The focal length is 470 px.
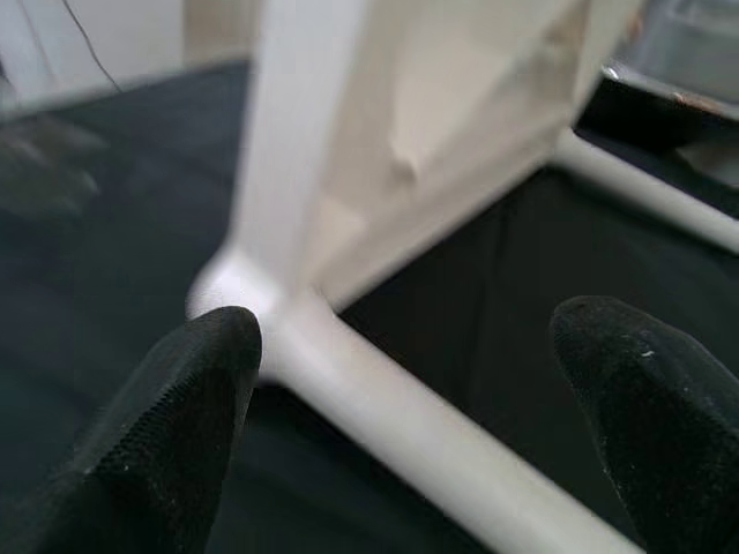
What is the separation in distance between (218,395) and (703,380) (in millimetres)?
73

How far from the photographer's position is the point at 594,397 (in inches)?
3.35

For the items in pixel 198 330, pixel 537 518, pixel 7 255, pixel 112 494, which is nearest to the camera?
pixel 112 494

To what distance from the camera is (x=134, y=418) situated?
61 millimetres

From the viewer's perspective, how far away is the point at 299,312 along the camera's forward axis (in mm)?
203

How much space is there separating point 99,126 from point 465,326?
30.4 cm

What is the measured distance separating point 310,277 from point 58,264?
13.0 cm

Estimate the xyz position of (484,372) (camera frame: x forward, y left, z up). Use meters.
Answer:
(0.258, -0.060, -0.052)

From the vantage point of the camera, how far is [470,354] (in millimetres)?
269

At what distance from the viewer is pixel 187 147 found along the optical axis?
0.363 m

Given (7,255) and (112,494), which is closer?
(112,494)

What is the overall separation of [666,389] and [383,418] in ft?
0.415

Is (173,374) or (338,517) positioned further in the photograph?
(338,517)

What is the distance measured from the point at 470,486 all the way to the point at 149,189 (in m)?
0.262

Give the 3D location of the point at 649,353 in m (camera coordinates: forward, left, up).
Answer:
(0.074, -0.043, -0.012)

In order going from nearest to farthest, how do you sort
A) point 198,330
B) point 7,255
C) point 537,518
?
point 198,330 < point 537,518 < point 7,255

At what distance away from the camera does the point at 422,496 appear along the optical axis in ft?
0.658

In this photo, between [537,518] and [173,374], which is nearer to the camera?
[173,374]

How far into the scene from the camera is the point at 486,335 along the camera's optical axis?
0.287m

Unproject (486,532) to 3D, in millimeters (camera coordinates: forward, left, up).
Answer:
(171, -40, -92)

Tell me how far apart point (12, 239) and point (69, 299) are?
0.054m

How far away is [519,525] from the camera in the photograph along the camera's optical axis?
167mm

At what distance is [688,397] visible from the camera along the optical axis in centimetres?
6.5
